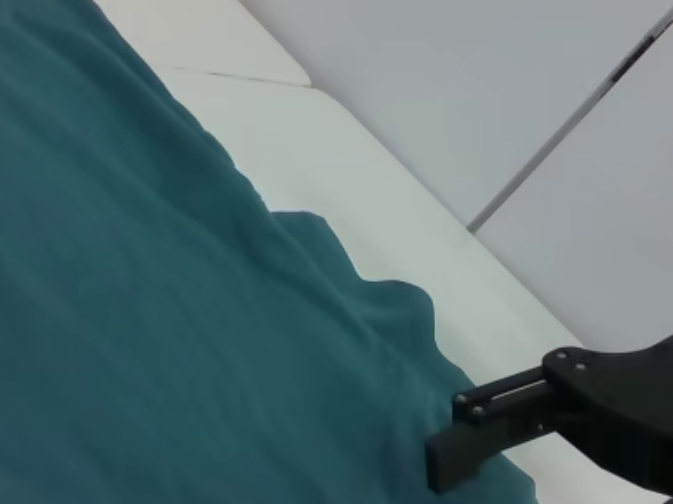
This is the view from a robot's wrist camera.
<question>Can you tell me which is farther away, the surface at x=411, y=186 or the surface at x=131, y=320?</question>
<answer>The surface at x=411, y=186</answer>
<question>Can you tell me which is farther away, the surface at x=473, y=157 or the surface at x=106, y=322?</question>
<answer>The surface at x=473, y=157</answer>
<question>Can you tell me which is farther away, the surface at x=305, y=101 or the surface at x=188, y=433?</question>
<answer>The surface at x=305, y=101</answer>
